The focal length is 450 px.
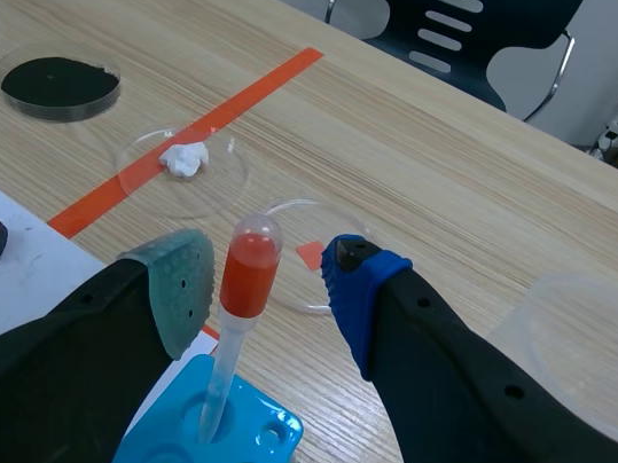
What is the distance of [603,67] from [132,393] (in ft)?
5.77

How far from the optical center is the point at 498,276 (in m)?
0.33

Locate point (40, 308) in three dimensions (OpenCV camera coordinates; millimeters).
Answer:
(-146, 42, 242)

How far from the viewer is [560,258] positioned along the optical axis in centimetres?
35.5

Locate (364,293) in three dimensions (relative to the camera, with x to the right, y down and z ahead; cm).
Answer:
(1.2, 1.3, 9.5)

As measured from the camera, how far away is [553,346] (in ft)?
0.97

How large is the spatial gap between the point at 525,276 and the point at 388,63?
27.8 centimetres

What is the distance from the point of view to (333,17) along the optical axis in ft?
3.75

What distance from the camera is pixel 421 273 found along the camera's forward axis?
315 mm

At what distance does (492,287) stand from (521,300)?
2.2cm

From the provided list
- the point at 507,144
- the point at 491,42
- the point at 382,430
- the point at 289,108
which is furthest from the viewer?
the point at 491,42

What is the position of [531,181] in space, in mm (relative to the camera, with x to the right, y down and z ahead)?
(204, -46, 410)

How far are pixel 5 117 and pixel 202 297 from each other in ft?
0.99

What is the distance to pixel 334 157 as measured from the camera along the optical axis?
1.225 feet

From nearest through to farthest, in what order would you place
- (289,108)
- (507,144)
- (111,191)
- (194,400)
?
(194,400) < (111,191) < (289,108) < (507,144)

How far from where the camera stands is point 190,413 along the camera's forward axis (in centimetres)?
15.8

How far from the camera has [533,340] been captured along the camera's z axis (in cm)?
29.5

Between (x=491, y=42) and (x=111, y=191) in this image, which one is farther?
(x=491, y=42)

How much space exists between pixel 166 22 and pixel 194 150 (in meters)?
0.21

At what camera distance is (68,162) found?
31.1 centimetres

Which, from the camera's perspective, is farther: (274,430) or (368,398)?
(368,398)

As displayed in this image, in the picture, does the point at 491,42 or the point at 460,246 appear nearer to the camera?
the point at 460,246

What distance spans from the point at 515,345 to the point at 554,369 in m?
0.03
